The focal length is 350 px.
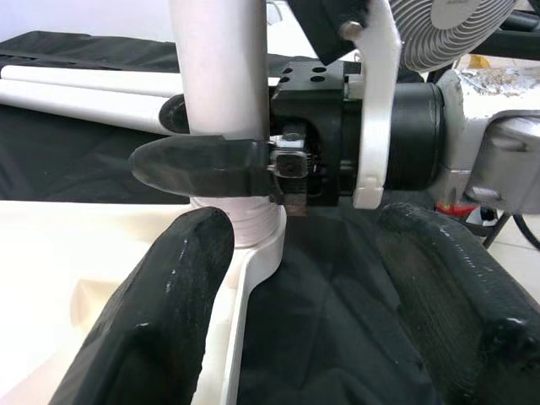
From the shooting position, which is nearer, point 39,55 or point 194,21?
point 194,21

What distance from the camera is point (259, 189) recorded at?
128 mm

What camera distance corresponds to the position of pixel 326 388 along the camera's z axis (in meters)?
0.147

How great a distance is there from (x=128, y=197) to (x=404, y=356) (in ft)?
0.630

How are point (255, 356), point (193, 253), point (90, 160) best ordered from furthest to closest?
1. point (90, 160)
2. point (255, 356)
3. point (193, 253)

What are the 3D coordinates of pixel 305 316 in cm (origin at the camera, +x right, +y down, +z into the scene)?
(1.7, 5.8, 17.4)

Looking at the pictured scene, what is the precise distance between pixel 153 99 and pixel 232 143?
0.185m

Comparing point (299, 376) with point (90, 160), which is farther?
point (90, 160)

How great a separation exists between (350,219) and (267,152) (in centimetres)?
11.4

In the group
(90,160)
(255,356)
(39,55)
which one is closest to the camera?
(255,356)

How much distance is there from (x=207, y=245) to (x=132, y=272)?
0.061 ft

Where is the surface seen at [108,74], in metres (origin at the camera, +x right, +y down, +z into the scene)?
(-0.149, -0.117, 0.309)

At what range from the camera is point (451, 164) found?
0.396ft

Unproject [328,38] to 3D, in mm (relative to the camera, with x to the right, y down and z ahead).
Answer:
(17, -48, 99)

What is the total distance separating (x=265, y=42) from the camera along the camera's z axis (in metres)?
0.128

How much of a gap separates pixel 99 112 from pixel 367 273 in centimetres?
24.1

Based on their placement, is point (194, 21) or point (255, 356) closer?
point (194, 21)

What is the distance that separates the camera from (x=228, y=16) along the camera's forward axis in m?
0.117

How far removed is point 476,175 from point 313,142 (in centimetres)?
6.0

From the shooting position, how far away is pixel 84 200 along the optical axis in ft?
0.761

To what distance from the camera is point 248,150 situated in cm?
12.2

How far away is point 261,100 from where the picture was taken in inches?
5.24

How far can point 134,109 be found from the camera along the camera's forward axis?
0.886 feet
